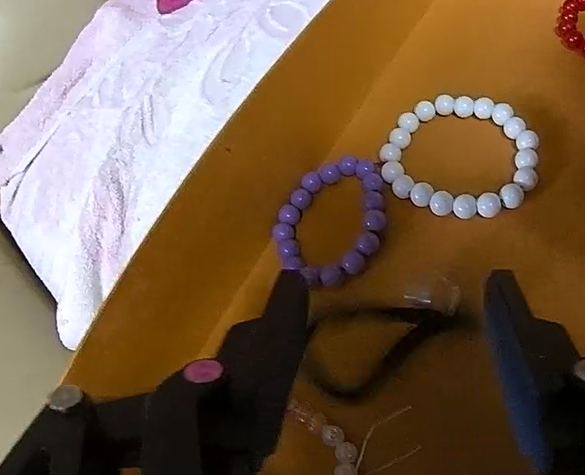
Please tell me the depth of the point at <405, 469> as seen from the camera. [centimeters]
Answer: About 14.6 centimeters
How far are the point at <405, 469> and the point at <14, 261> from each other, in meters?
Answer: About 0.341 meters
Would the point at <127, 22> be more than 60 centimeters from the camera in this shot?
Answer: No
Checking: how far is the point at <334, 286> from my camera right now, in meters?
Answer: About 0.184 meters
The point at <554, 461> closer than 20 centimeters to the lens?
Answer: Yes
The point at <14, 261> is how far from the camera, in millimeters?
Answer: About 350 millimeters
